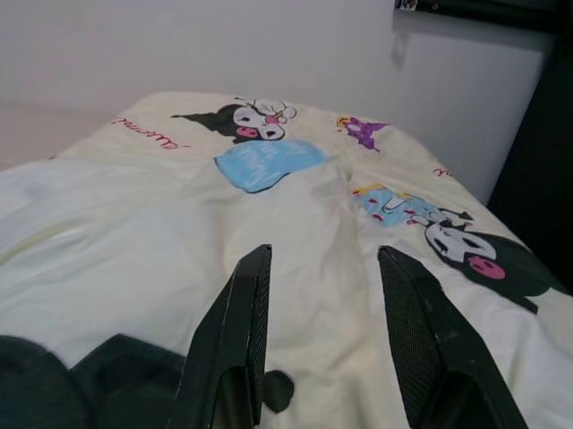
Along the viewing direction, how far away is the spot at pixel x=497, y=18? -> 853 millimetres.
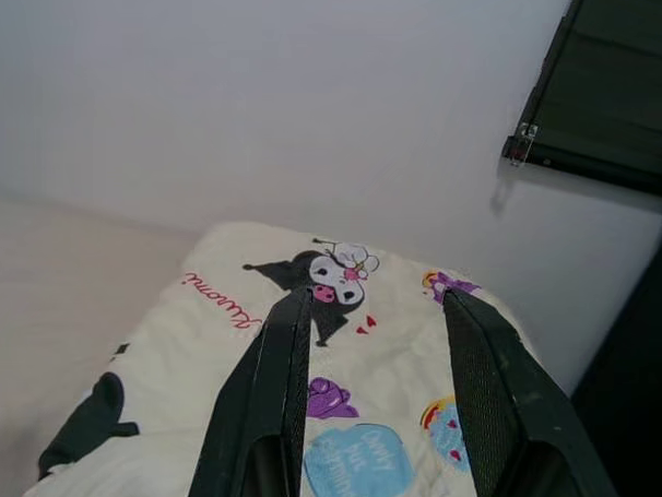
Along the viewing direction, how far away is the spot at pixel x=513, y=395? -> 73 millimetres.
